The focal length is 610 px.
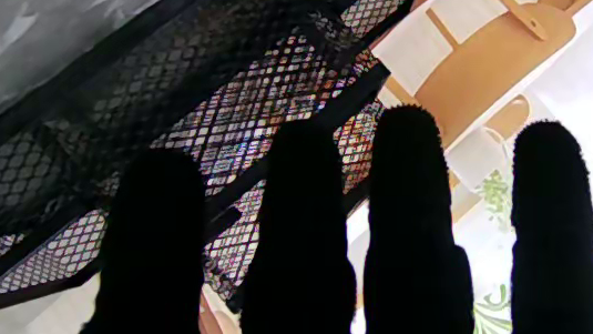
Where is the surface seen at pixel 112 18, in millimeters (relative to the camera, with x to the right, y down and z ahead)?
(-56, -47, 203)

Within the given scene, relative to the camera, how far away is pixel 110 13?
202mm

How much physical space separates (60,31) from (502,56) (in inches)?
14.54

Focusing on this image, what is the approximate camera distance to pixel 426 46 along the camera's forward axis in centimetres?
50.1

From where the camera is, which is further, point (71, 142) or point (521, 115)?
point (521, 115)

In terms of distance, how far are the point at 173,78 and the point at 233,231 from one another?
2.66 inches

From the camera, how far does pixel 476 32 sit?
1.586ft

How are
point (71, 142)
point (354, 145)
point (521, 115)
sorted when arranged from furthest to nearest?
point (521, 115) → point (354, 145) → point (71, 142)

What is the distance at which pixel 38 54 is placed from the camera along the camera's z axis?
0.641 ft

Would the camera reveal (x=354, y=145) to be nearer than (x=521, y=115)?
Yes

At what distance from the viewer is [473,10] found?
486 mm

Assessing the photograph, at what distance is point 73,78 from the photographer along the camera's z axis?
0.212m

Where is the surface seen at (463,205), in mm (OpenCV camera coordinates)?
(135, 32, 478)

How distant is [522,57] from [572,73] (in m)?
0.043

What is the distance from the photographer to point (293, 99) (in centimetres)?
24.4

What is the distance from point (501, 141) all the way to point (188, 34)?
0.324 meters

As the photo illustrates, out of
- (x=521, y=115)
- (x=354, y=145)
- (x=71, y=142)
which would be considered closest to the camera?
(x=71, y=142)

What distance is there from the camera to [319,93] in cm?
24.1

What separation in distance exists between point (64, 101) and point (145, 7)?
3.9cm

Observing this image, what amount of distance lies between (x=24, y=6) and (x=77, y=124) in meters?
0.059

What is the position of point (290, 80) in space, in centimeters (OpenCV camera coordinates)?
(-0.1, -3.4, 24.1)

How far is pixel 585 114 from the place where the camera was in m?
0.444
